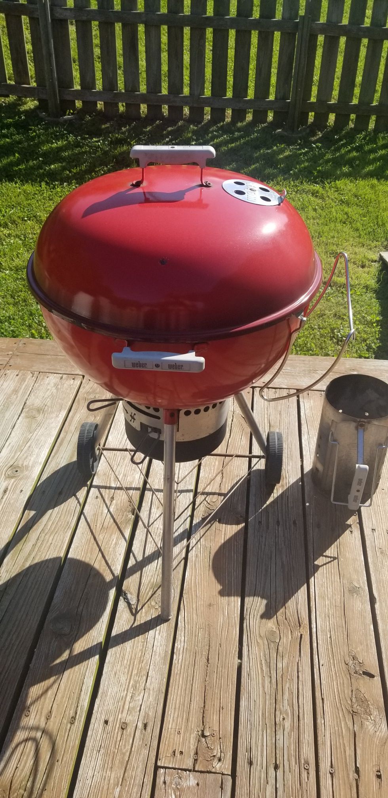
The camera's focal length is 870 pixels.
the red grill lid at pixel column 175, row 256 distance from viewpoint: 5 feet
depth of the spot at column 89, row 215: 6 feet
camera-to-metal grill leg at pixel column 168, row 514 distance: 6 feet
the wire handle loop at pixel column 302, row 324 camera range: 6 feet
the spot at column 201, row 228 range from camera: 5 feet
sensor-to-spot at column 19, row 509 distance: 8 feet
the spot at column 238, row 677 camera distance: 6 feet
